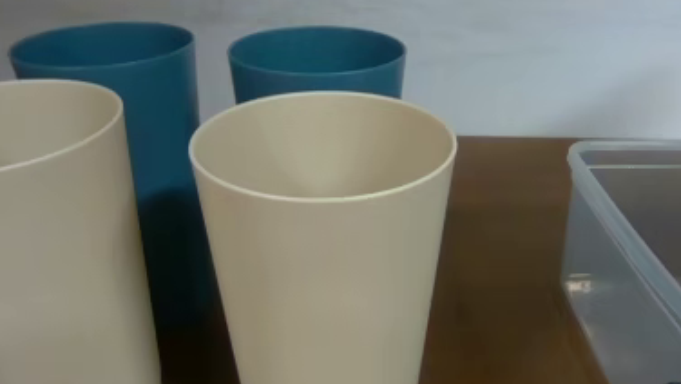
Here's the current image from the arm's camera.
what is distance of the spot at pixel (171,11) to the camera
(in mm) Around 591 mm.
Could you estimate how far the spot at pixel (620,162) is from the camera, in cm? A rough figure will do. Around 36 cm.
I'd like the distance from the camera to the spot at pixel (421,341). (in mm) Around 222 mm.
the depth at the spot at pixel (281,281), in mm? Around 185 mm.
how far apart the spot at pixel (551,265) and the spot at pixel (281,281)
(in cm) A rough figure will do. Around 29 cm.
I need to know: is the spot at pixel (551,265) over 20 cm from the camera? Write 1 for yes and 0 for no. 1
